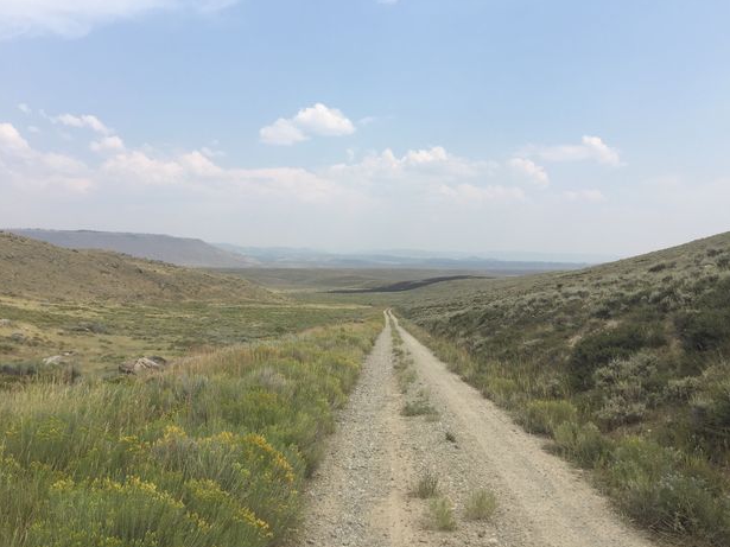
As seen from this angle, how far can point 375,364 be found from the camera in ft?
63.6

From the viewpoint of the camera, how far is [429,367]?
1882 centimetres

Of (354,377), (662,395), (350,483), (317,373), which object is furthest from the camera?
(354,377)

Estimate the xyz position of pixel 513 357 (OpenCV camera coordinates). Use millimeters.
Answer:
(5477, 3122, 16501)

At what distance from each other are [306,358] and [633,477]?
1029 cm

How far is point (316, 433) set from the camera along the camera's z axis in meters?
7.87

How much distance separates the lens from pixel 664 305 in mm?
13611

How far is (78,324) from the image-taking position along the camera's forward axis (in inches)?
1383

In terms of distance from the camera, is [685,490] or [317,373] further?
[317,373]

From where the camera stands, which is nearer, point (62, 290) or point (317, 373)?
point (317, 373)

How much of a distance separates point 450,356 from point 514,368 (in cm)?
570

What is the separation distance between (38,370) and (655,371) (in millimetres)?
20300

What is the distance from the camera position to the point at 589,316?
1665cm

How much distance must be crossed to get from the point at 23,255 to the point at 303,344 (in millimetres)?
70235

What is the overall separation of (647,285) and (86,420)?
19948 mm

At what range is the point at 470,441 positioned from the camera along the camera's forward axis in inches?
349

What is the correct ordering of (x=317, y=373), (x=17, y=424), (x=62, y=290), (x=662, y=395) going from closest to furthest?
(x=17, y=424)
(x=662, y=395)
(x=317, y=373)
(x=62, y=290)

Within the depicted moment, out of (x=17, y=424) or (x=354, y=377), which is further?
(x=354, y=377)

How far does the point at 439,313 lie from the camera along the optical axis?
47.9m

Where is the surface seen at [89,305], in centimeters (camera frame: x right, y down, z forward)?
(-3502, 411, 5669)

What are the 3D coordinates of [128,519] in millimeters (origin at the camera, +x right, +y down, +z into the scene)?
(-1662, 1730, 3137)

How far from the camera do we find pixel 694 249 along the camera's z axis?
43.3 meters

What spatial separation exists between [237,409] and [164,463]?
2913 millimetres
